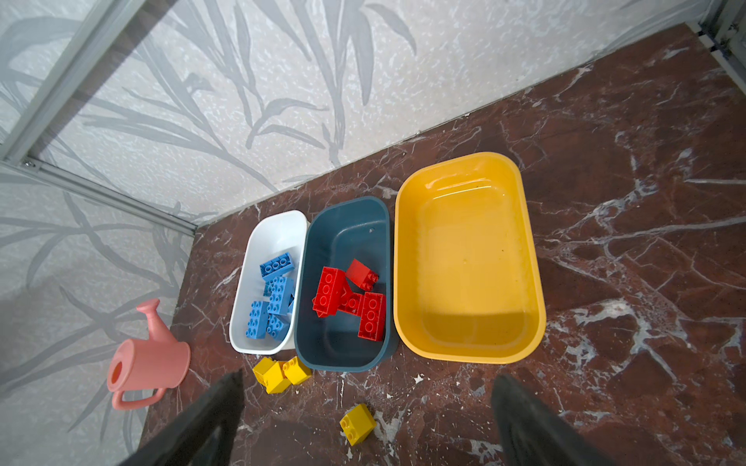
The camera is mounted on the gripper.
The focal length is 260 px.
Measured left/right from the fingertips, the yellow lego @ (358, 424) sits 0.9 cm to the left.
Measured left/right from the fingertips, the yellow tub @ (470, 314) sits 14.0 cm to the right.
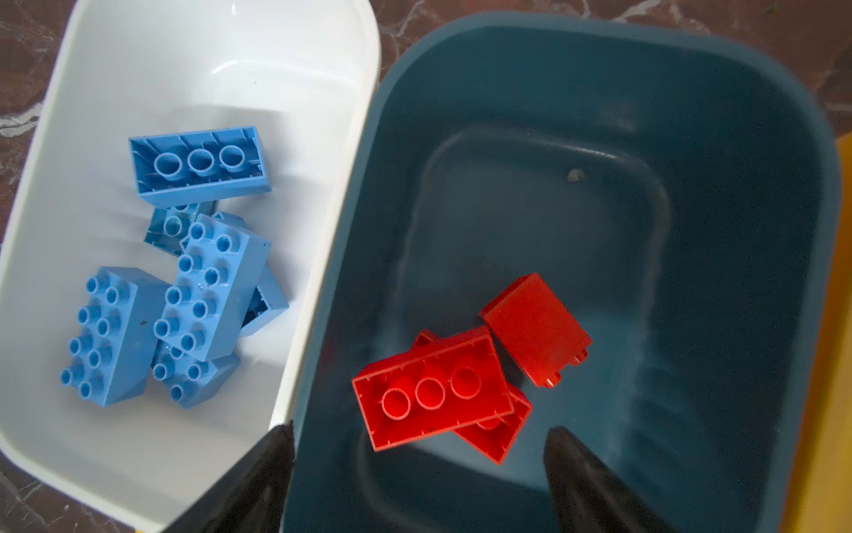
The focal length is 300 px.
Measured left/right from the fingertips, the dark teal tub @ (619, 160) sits 10.8 cm to the right.
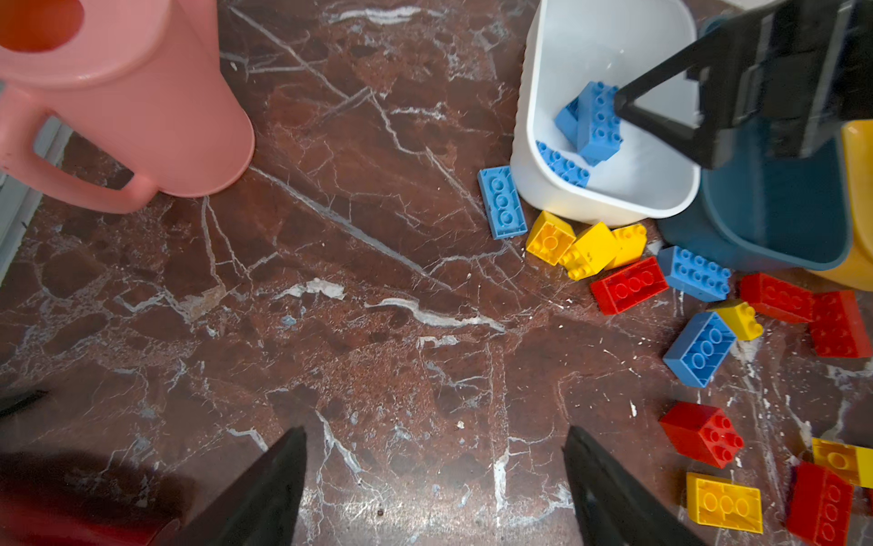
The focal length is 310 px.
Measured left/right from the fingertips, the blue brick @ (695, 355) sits 24.8 cm to the right.
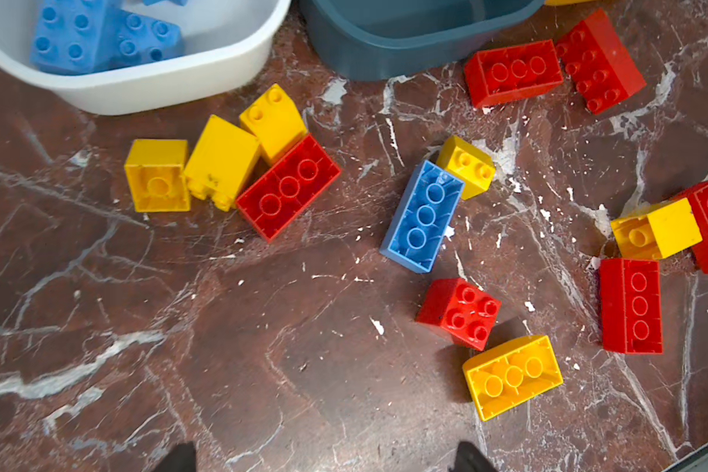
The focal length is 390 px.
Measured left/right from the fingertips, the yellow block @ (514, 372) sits 12.9 cm to the right.
